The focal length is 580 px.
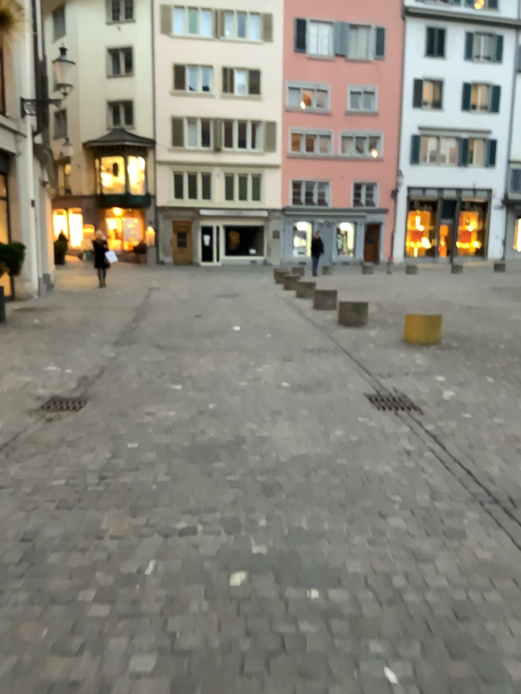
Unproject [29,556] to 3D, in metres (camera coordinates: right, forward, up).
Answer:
(-1.00, 2.55, -0.95)

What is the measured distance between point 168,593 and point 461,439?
275 cm

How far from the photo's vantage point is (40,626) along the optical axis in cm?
208

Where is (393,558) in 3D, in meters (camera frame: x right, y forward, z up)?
(0.59, 2.59, -0.97)

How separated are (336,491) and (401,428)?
1415 mm

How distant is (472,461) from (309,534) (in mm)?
1598

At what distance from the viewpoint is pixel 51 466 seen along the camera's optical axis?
3598mm

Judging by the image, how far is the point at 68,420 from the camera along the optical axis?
455 cm

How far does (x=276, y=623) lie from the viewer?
6.89 ft

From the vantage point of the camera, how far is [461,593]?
2334 mm

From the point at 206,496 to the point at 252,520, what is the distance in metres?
0.38

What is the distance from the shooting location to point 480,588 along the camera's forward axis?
7.80 feet

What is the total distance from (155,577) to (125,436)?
6.16 ft

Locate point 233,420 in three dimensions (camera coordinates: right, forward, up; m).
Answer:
(-0.20, 4.56, -0.63)

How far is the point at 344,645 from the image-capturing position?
2.00 meters

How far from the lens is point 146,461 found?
367 centimetres

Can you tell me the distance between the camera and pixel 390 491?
3328 mm
